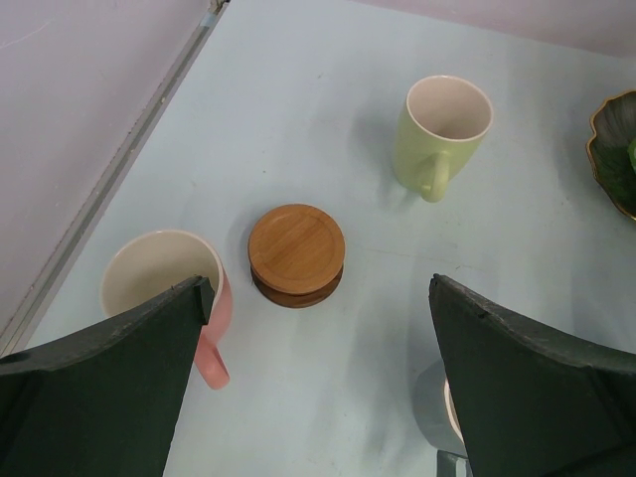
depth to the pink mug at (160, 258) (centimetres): 30
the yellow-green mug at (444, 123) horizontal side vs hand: right
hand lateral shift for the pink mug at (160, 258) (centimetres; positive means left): +12
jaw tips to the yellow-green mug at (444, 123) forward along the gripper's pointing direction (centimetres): 27
